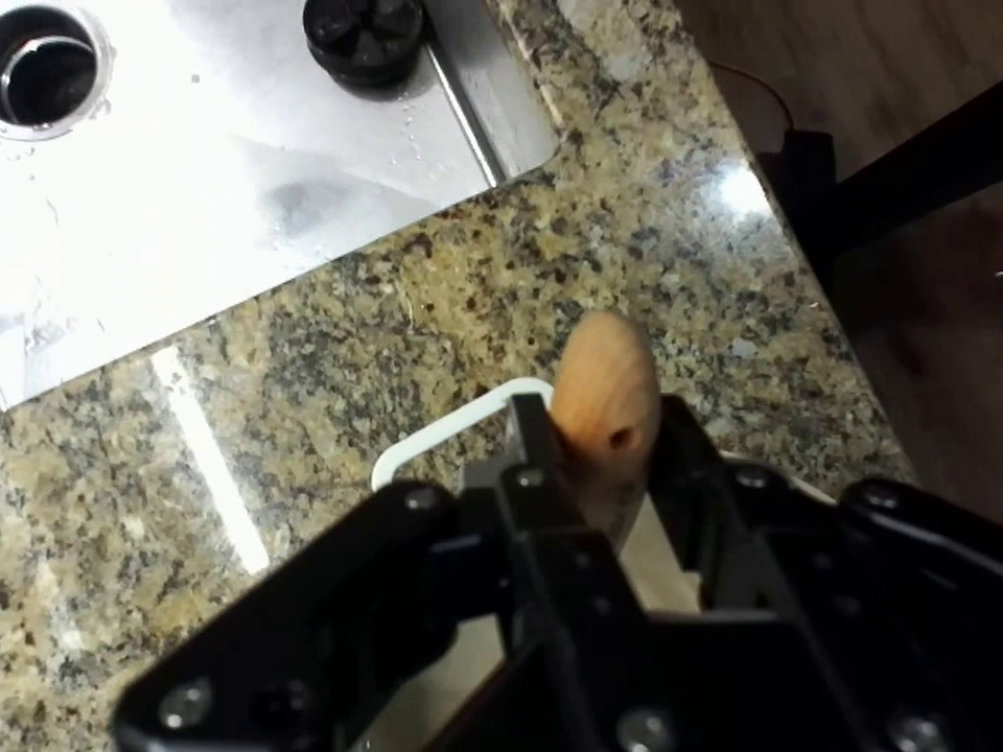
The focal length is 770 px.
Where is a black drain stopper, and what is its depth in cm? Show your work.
Pixel: (364, 32)
Opposite edges: (308, 43), (421, 43)
Size in the image = 421 − 308 = 113 px
True size ≈ 7.8 cm
Depth = focal length × true size / size in the image = 770 × 7.8 / 113 = 53.2 cm
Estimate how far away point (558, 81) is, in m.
0.406
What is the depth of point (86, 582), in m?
0.373
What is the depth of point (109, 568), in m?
0.374
